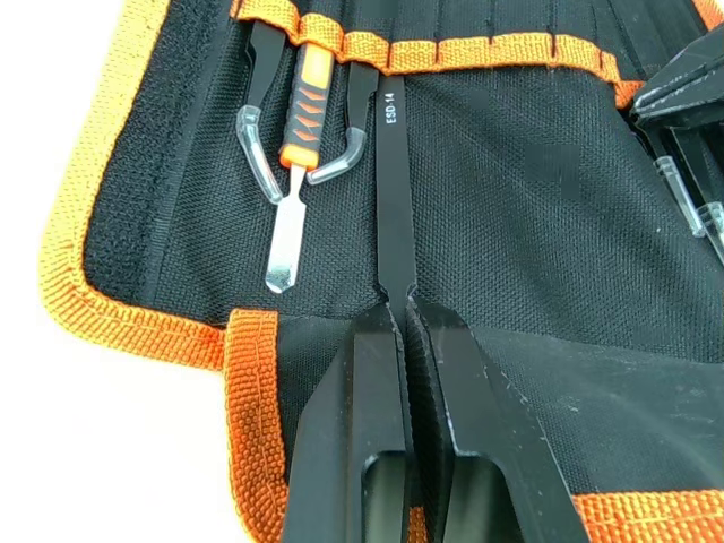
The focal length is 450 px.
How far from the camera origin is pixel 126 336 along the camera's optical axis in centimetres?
9.6

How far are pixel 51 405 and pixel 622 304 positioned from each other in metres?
0.136

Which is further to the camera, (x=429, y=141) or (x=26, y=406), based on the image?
(x=429, y=141)

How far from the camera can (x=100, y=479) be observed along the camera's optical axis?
0.092 metres

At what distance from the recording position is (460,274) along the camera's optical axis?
11.0 centimetres

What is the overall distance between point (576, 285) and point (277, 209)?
0.078m

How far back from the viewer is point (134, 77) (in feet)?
0.379

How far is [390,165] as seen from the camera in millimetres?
118

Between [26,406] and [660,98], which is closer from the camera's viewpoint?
[26,406]

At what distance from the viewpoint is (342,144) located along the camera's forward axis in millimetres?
121

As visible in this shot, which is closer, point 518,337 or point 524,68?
point 518,337

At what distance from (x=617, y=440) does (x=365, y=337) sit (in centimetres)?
6.1

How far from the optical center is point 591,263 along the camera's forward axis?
11.6 centimetres

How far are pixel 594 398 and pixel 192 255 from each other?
9.6 centimetres

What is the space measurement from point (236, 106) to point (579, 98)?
0.098 m

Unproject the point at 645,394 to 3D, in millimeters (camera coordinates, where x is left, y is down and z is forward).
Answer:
(-66, 29, 102)

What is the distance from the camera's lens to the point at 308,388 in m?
0.093

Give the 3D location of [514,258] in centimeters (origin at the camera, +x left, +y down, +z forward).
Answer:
(-3.9, -0.3, 11.4)

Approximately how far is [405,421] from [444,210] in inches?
2.66

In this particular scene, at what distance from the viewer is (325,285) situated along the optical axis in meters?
0.105

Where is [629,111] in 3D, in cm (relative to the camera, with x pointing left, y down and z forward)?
(-8.5, -5.1, 14.1)
